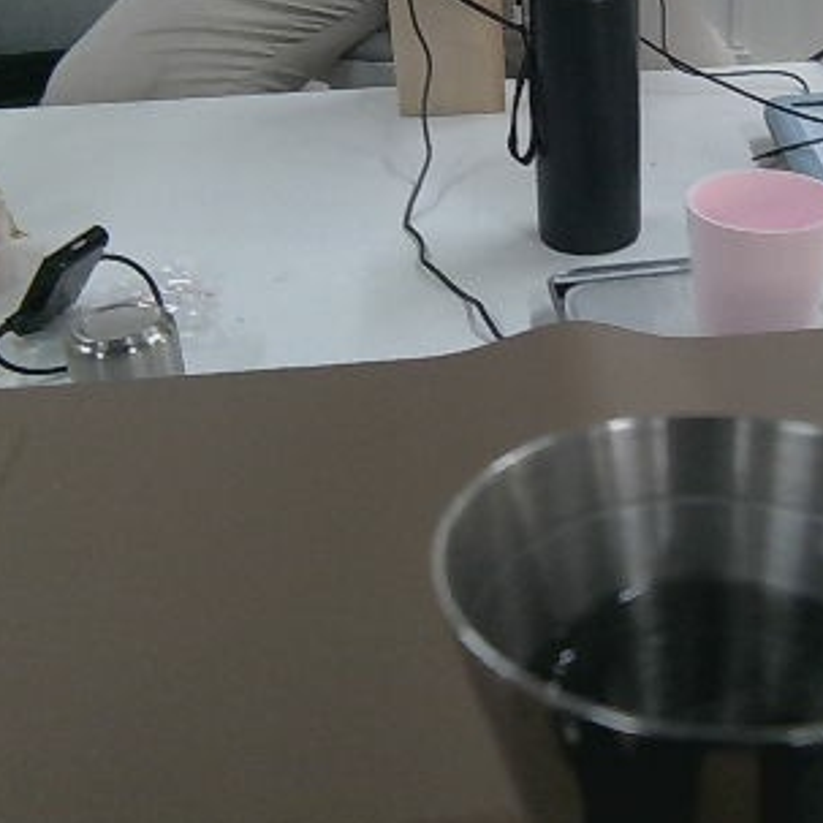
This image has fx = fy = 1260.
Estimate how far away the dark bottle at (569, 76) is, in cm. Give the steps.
Actual span: about 6.6 cm
Edges: (533, 77), (636, 75)
Span in the image = sqrt((636 - 533)^2 + (77 - 75)^2) = 103 px
Depth = focal length * actual span / span in the image = 1260 * 6.6 / 103 = 80.7 cm
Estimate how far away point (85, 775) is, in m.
0.336
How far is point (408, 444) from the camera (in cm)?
46.9
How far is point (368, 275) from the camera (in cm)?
82.7
